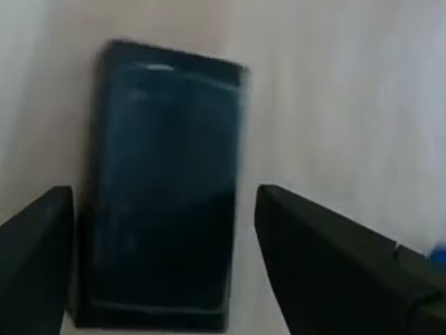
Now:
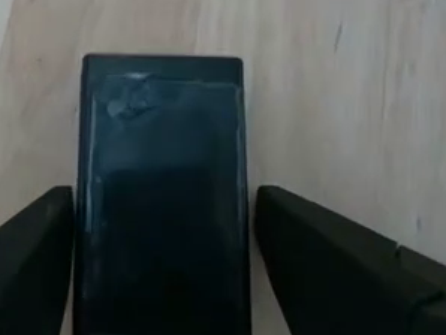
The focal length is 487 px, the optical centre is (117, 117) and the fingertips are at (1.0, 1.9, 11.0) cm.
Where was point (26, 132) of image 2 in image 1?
[69, 95]
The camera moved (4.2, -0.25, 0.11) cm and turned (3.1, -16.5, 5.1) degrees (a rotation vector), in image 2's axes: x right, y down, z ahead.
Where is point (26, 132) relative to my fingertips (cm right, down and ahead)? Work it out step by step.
Match in image 1: (69, 95)
Lens distortion: small
Without the rotation = (69, 95) rotated by (-3.1, 16.5, -5.1) degrees = (210, 119)
Shift in x = 210 - 26 = 184 px
Pixels from centre = 210 - 117 = 93 px
Depth = (focal length * move right - pixels from centre * move ahead) / shift = (487 * 4.2 - 93 * 0.11) / 184 = (2045.4 - 10.23) / 184 = 2035.17 / 184 = 11.1 cm
Right of the camera = (x - centre x) * depth / focal length = (26 - 117) * 11.1 / 487 = -2.1 cm
Down from the camera = (y - centre y) * depth / focal length = (132 - 117) * 11.1 / 487 = 0.3 cm
Offset = (right, down, depth) - fingertips = (-2.1, 0.3, 11.1) - (1.0, 1.9, 11.0) = (-3.1, -1.6, 0.1) cm
Between the fingers? maybe
